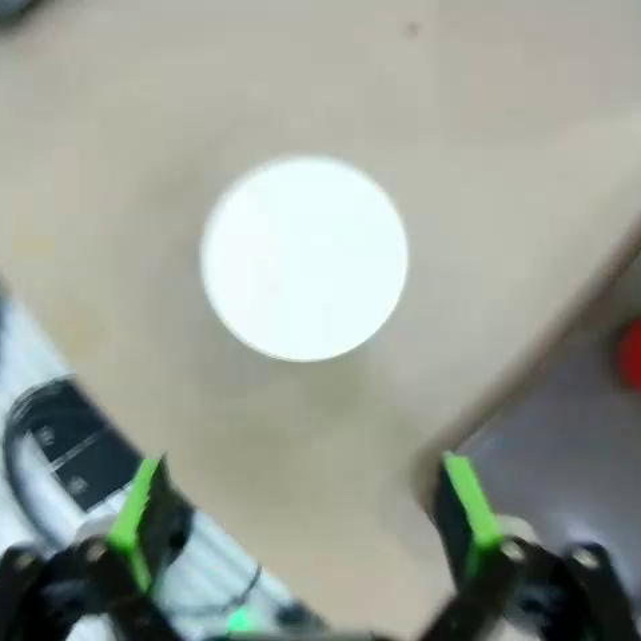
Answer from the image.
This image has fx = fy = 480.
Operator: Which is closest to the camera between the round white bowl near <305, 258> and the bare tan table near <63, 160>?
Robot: It's the round white bowl.
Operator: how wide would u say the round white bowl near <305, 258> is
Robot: About 11.5 centimetres across.
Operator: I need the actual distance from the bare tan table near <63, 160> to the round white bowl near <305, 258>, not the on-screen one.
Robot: Looks like 20.3 centimetres.
